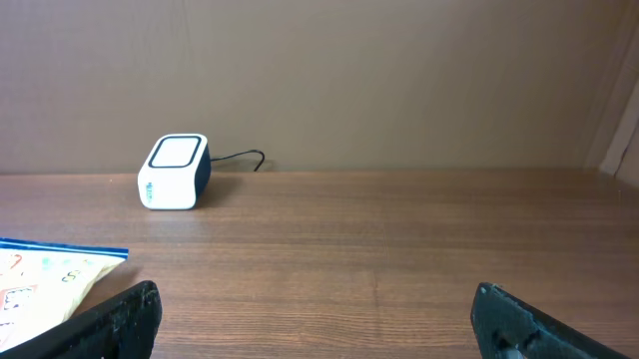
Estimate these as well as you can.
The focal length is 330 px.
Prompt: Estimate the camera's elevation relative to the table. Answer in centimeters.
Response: 25.4cm

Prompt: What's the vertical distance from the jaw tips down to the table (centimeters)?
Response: 18.2cm

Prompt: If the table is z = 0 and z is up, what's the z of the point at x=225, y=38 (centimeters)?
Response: 24.0cm

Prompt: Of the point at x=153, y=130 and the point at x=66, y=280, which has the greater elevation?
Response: The point at x=153, y=130

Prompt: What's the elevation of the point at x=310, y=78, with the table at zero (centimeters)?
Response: 17.2cm

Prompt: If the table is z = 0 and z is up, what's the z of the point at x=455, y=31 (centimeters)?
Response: 24.5cm

